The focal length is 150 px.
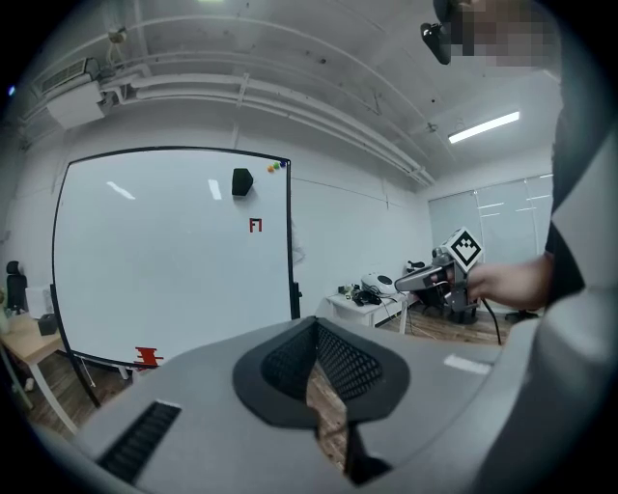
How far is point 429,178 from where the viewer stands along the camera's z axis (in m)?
2.433

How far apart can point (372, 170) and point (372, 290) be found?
2.090 m

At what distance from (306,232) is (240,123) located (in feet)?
5.240

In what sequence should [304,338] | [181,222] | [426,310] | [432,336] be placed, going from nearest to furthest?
1. [304,338]
2. [181,222]
3. [432,336]
4. [426,310]

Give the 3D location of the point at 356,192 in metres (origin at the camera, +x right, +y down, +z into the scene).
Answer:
(0.697, -0.823, 2.095)

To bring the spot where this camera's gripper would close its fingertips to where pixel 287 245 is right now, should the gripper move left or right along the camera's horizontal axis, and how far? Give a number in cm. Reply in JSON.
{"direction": "left", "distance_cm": 11.0}

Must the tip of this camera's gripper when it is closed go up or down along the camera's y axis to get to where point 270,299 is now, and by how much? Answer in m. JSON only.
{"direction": "down", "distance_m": 0.166}

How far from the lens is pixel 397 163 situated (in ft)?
6.801

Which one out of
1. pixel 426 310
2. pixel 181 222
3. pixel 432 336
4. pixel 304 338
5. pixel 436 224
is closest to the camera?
pixel 304 338

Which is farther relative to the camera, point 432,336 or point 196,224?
point 432,336

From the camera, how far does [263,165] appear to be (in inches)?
22.79

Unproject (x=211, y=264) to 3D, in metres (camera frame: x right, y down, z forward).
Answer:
(-0.361, 0.068, 0.470)

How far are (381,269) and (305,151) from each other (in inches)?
82.69

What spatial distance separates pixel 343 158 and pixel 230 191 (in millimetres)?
2079

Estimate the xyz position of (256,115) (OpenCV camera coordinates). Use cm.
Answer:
(-71.9, -172.8, 146.6)

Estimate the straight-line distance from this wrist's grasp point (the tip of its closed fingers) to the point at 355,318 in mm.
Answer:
1726

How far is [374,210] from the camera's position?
7.341ft

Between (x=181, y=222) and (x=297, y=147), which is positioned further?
(x=297, y=147)

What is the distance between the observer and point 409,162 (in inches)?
79.19

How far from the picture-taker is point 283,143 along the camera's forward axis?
162.1 cm

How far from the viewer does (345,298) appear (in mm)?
1567

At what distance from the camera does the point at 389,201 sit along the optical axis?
247.3 centimetres

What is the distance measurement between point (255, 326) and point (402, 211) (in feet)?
10.295

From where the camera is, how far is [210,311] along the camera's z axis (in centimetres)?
45.0

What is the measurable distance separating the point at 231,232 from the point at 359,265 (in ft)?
5.959

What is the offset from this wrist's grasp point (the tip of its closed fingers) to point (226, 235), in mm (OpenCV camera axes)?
(-325, -92, 391)

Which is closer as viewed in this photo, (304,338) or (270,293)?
(304,338)
